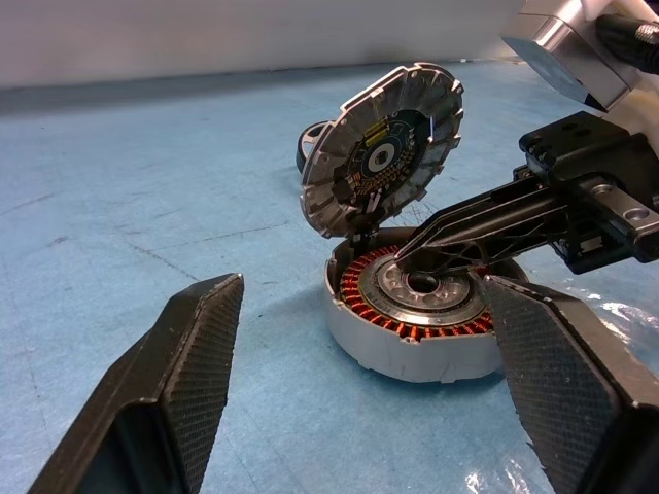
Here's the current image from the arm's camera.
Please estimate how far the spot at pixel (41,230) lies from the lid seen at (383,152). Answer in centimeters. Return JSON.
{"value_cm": 24.8}
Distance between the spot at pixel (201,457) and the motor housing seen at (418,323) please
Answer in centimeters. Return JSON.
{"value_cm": 11.6}
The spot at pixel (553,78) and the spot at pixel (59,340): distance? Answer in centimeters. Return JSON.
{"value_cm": 25.2}
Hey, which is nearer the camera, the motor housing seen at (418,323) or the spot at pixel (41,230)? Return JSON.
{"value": "motor housing seen at (418,323)"}
